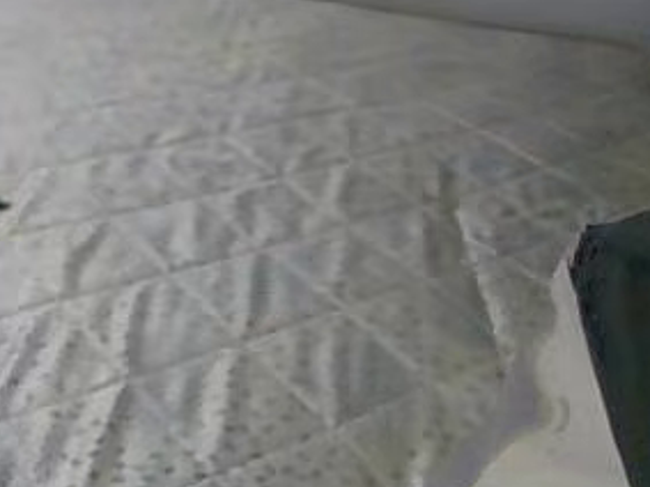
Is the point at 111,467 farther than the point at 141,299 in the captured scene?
No

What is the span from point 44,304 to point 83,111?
0.328 m

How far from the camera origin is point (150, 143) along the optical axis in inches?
36.30

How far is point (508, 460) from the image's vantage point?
46.8 centimetres

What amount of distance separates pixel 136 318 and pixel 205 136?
30.7 centimetres

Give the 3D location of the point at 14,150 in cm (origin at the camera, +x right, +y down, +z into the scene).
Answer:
(-29.5, -8.8, 86.3)

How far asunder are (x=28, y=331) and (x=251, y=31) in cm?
66.8

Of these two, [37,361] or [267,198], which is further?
[267,198]

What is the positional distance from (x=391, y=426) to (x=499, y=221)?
32.0 cm

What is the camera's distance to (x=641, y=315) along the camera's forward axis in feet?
0.311

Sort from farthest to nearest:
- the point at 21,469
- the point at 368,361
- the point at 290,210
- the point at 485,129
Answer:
the point at 485,129, the point at 290,210, the point at 368,361, the point at 21,469

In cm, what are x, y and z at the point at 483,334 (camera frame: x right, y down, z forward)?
(12.1, 7.0, 76.1)

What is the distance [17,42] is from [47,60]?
6.2cm

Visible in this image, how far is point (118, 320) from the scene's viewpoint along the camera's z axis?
68.6cm

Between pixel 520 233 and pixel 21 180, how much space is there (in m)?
0.461

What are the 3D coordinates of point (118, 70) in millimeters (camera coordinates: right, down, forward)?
(-238, -200, 1056)

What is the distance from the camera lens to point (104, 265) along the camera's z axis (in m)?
0.740

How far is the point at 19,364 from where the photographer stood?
24.75 inches

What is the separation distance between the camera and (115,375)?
2.099ft

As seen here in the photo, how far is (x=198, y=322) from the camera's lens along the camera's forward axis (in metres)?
0.705

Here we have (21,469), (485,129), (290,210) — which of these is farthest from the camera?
(485,129)

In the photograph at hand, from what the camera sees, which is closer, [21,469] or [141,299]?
[21,469]

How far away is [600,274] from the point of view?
104 mm
